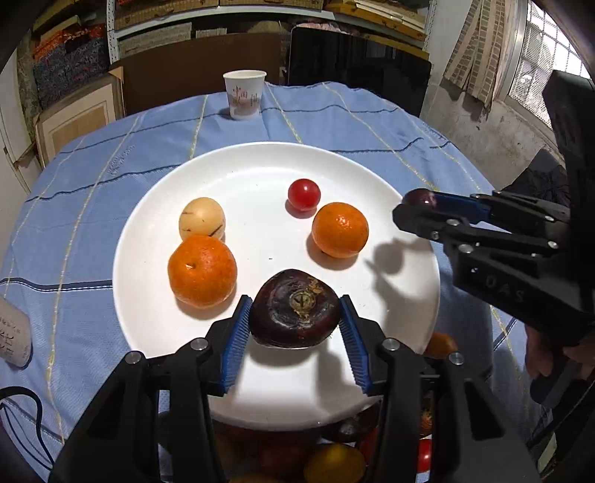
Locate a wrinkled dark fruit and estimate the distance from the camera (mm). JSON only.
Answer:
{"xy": [295, 308], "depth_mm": 106}

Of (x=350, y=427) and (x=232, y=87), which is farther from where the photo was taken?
(x=232, y=87)

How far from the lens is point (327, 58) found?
89.3 cm

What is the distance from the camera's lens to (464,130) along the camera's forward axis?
3.469ft

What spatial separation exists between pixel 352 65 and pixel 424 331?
1351mm

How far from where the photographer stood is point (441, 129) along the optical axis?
48.37 inches

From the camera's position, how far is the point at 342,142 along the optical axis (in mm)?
328

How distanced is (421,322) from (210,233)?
0.163m

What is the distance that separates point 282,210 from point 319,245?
0.060 m

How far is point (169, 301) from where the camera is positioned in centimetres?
14.8

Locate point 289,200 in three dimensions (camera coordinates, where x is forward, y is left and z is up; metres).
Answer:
(0.207, 0.004, 0.041)

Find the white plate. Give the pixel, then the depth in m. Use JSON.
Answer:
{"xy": [260, 389], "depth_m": 0.120}

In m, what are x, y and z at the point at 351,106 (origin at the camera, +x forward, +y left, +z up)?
(0.438, -0.129, 0.314)

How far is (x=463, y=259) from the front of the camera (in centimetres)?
7.9

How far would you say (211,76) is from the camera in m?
0.861

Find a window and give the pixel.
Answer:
(539,55)

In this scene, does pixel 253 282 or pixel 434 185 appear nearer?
pixel 253 282

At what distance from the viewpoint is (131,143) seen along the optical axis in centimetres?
29.7

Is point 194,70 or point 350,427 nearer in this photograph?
point 350,427

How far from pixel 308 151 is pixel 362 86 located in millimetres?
1226
